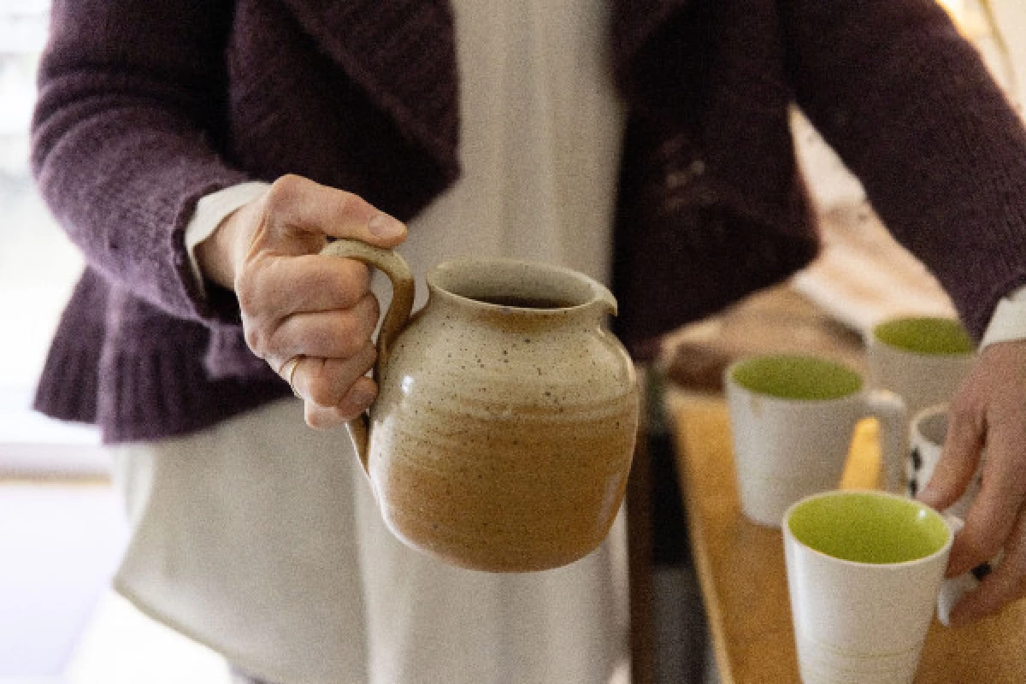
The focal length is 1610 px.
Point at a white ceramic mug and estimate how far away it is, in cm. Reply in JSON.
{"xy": [801, 427], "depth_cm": 96.7}
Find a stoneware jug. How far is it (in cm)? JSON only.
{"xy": [498, 412], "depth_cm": 67.3}
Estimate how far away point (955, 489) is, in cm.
84.7
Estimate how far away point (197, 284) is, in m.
0.80
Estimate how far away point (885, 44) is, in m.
0.93
